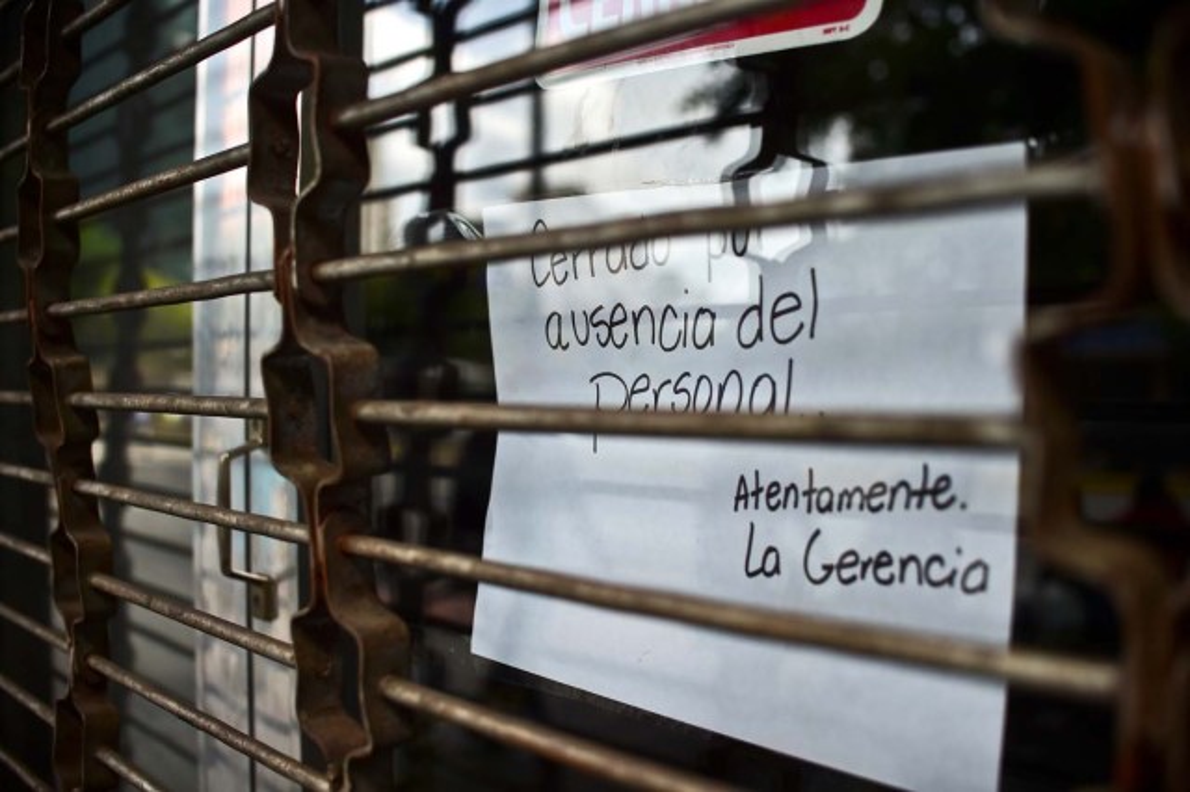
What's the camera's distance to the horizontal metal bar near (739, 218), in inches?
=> 18.6
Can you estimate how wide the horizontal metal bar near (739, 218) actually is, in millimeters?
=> 7
